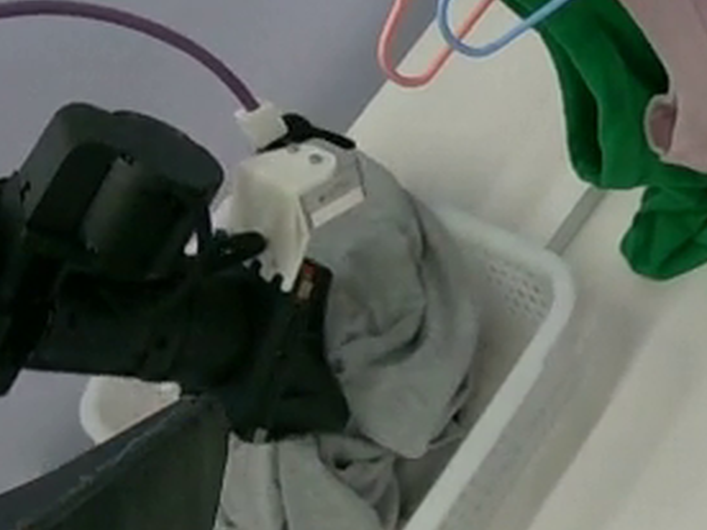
- How much farther from the viewer is the point at (229, 11) than the point at (285, 198)?
- 15.6 inches.
- is the camera less than 60 inches away from the point at (188, 16)
Write 1 for yes and 0 for no.
- 1
- What's the range from the camera to the point at (628, 344)?
- 25.5 inches.
- I need to know: is the point at (621, 416) over 41 inches from the camera? Write 1 for yes and 0 for no.
- 0
